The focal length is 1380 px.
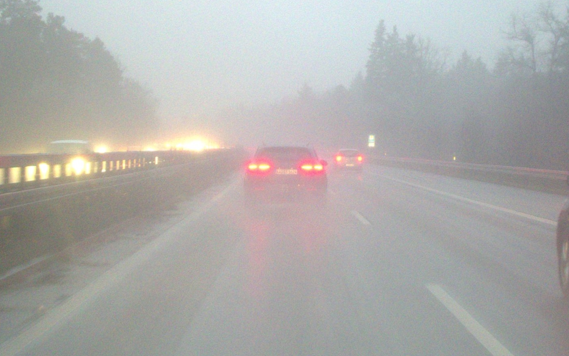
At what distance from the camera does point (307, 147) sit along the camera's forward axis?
97.2 ft

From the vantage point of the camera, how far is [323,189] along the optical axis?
29.6m

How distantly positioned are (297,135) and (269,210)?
1.70 metres

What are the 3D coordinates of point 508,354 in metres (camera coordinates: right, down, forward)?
(1.68, 1.32, 10.38)

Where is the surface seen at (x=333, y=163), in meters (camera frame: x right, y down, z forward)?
(1.05, -0.31, 29.53)

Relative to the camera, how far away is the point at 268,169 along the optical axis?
29.5 metres

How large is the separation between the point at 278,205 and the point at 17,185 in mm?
9211

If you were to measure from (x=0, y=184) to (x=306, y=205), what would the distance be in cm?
1063

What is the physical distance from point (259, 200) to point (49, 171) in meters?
6.66

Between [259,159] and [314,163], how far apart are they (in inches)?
46.6

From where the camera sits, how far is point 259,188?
97.1ft

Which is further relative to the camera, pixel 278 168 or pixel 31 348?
pixel 278 168

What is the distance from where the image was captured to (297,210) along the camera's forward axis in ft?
96.7

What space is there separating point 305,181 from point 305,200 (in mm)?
389

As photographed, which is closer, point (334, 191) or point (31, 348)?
point (31, 348)

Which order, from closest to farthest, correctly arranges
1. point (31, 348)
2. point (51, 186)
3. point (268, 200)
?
1. point (31, 348)
2. point (51, 186)
3. point (268, 200)

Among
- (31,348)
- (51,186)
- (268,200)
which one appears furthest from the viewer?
(268,200)

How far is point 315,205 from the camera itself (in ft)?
97.0

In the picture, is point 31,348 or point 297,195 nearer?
point 31,348

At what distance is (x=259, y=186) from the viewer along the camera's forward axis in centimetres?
2949

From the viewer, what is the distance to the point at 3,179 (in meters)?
19.9

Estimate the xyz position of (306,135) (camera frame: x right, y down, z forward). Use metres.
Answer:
(0.47, -0.91, 29.75)

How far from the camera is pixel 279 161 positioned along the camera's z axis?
1167 inches
